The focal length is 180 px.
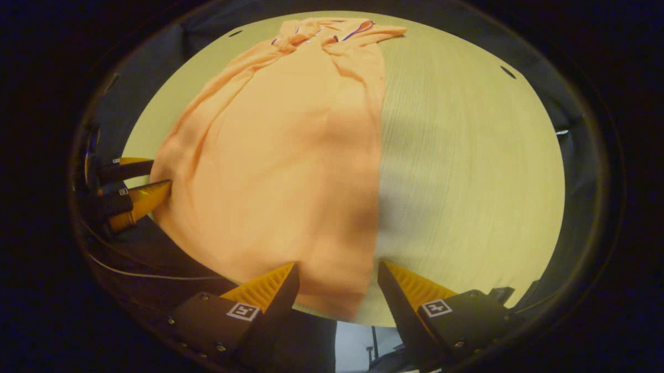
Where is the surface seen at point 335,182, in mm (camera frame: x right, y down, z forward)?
(3, -3, 146)

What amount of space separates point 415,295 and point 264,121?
21.1cm

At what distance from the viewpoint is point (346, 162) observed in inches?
5.83

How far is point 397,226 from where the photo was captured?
139 mm

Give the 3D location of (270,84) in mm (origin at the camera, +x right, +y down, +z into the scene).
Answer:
(-77, -143, 175)

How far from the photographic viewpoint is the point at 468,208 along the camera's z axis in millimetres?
132

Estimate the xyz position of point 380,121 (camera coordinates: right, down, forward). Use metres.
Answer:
(0.047, -0.072, 0.156)

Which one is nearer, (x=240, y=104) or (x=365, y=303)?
(x=365, y=303)

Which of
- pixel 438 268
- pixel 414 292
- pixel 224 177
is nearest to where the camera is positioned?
pixel 414 292

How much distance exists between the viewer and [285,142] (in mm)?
157

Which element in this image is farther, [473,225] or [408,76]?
[408,76]

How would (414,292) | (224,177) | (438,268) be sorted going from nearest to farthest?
(414,292) → (438,268) → (224,177)

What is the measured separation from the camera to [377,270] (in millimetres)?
134

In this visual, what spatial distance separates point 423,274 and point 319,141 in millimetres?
169

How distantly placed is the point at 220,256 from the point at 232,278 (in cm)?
3.1

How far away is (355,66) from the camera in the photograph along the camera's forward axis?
0.169 metres

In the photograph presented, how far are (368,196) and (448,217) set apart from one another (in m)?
0.080

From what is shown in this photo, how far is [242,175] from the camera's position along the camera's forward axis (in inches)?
6.07

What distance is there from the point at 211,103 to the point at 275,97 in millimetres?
104

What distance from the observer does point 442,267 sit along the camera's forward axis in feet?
0.411

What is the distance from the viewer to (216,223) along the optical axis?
150 millimetres

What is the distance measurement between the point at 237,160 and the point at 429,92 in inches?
9.26

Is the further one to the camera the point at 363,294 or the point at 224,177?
the point at 224,177
